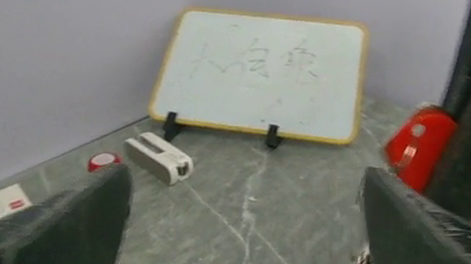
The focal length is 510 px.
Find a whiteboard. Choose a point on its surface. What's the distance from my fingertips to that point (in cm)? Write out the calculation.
Where the fingertips would meet: at (269, 183), depth ≈ 14.9 cm
Whiteboard: at (242, 70), depth ≈ 75.8 cm
Ahead = object depth − fingertip depth = 75.8 − 14.9 = 60.9 cm
Right of the fingertips ≈ -3.5 cm
Down from the fingertips ≈ -9.1 cm
Straight-line distance = √(ahead² + right² + down²) = √(60.9² + (-3.5)² + (-9.1)²) = 61.7 cm
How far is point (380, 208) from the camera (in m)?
0.13
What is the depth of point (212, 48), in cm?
78.2
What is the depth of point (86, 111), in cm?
74.0
